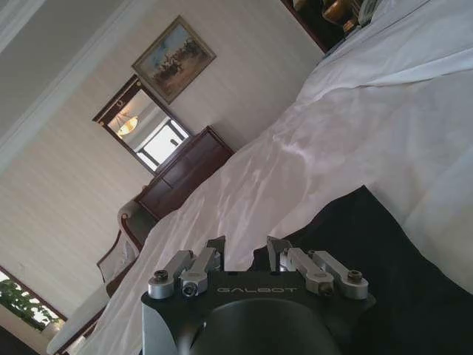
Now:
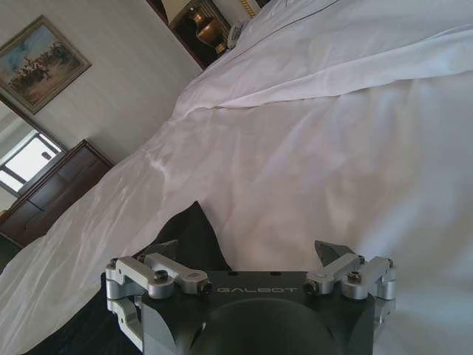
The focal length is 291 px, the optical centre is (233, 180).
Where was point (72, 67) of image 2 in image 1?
[200, 60]
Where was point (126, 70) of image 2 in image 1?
[247, 59]
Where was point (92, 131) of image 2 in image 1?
[214, 118]
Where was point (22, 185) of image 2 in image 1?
[157, 165]
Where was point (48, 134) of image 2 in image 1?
[178, 121]
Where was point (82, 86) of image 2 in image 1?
[208, 77]
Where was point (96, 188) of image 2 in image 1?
[223, 170]
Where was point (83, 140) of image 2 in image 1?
[207, 127]
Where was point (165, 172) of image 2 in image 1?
[305, 155]
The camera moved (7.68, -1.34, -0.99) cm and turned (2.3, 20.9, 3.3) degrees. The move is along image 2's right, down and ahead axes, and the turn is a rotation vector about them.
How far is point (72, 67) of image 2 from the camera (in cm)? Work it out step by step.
Match in image 1: (200, 60)
Lens distortion: small
Without the rotation = (200, 60) rotated by (-2.3, -20.9, -3.3) degrees = (76, 65)
Parallax in x = 76 - 72 = 4 px, too small to triangulate
Depth by eye ~ 304.4 cm
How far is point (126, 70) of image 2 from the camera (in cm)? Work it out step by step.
Match in image 1: (247, 59)
Lens distortion: small
Without the rotation = (247, 59) rotated by (-2.3, -20.9, -3.3) degrees = (131, 69)
Parallax in x = 131 - 126 = 5 px, too small to triangulate
Depth by eye ~ 325.7 cm
